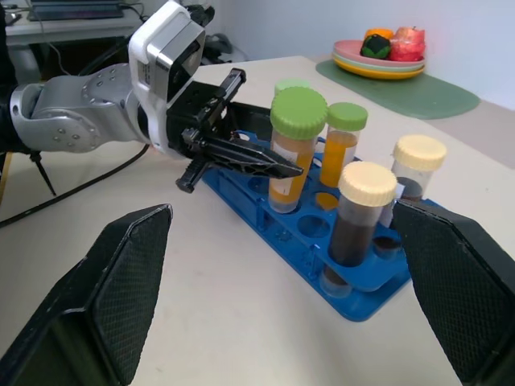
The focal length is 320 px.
Would you mind estimating how wide the green cap seen at (299, 108) is? Reply in plain English.
I'd put it at 1.5 inches.

I'd like to know which is nearer the camera: the white label seen at (282, 186) or the green cap seen at (299, 108). Reply in plain English.
The green cap, it seems.

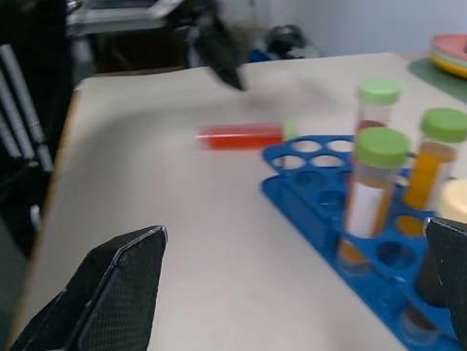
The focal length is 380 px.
Would you mind estimating how wide the white label seen at (367, 197) is? Reply in plain English.
I'd put it at 0.7 inches.

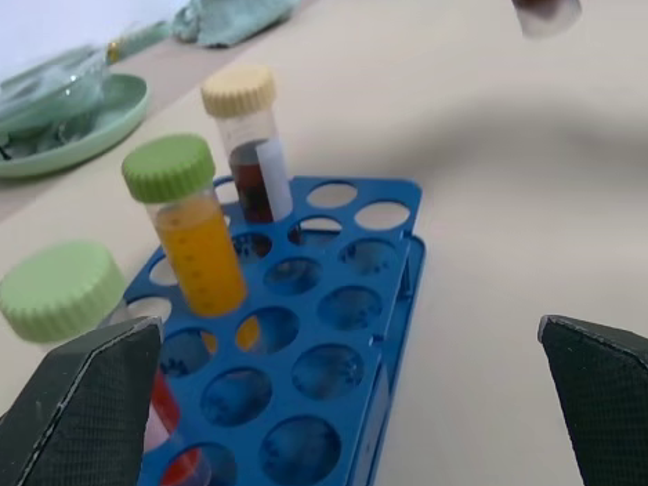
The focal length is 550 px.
Would you mind estimating how wide the pale-yellow cap is? Reply in plain English.
I'd put it at 1.3 inches.

